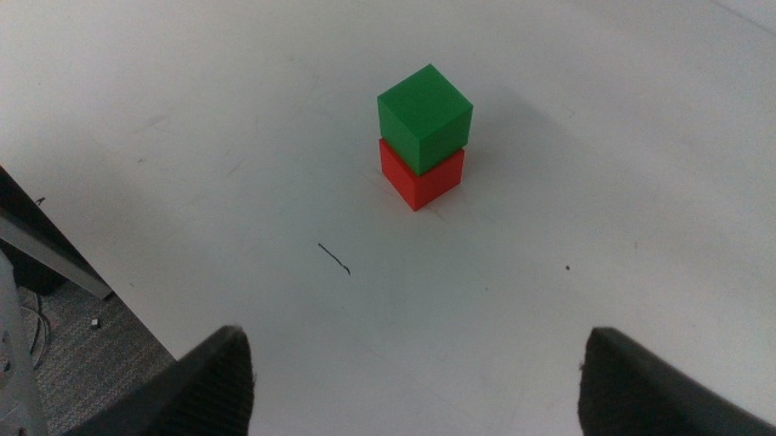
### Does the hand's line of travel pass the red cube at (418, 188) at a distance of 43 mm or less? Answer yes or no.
No.

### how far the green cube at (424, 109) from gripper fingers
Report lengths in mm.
About 289 mm.

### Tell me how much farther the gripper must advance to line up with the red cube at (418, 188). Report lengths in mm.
About 315 mm.

